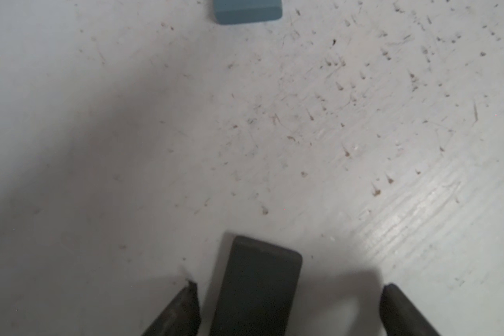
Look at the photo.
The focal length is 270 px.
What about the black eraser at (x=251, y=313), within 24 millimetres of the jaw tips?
Yes
